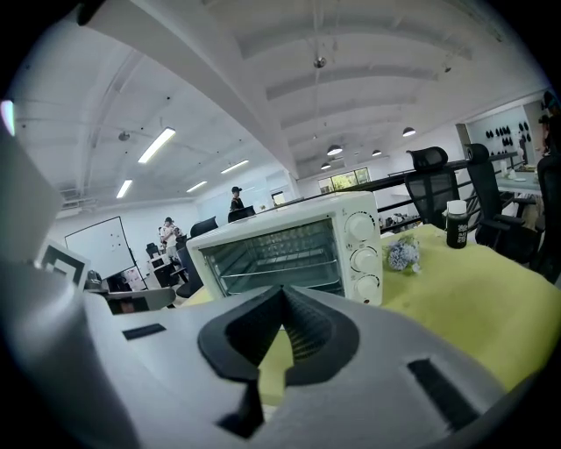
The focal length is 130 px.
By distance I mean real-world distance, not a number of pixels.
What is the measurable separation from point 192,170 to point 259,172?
2.768 metres

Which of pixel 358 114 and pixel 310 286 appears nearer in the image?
pixel 310 286

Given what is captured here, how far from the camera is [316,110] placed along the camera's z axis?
3195 mm

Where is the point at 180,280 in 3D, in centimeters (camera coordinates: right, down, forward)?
(-264.8, 152.9, 279.9)

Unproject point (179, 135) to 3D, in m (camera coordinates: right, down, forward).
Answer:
(-2.739, -2.289, 2.656)

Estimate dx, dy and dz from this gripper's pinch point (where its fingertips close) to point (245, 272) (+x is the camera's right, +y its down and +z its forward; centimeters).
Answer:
(-12.8, 13.7, 36.3)

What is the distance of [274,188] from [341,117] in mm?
3562

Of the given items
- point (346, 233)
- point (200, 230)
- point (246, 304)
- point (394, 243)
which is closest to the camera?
point (246, 304)

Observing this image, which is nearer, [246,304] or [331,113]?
[246,304]

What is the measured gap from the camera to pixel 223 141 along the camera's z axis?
12.304 ft

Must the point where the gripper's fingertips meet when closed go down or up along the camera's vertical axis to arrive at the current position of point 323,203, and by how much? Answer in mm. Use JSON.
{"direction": "up", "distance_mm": 83}

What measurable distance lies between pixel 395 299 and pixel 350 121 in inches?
214.64

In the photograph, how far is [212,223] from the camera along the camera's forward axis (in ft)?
3.920

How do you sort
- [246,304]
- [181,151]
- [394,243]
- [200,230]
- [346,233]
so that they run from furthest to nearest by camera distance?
[181,151]
[200,230]
[394,243]
[346,233]
[246,304]

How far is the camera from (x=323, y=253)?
0.487m

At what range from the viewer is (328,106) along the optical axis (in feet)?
9.986

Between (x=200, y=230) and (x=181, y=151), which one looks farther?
(x=181, y=151)

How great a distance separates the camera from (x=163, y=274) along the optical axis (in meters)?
2.449

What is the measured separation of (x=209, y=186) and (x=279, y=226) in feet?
22.294

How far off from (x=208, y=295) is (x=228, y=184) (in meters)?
5.948

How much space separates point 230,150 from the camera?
4.331 m

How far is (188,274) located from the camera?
42.28 inches

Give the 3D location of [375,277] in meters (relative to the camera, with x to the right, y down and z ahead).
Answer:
(0.186, 0.112, 0.222)

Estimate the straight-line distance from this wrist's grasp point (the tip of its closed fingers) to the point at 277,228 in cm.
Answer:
14.4

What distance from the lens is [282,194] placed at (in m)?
5.400

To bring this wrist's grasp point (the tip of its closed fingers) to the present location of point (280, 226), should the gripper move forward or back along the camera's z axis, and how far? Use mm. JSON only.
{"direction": "forward", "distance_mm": 136}

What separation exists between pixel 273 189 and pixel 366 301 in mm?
5390
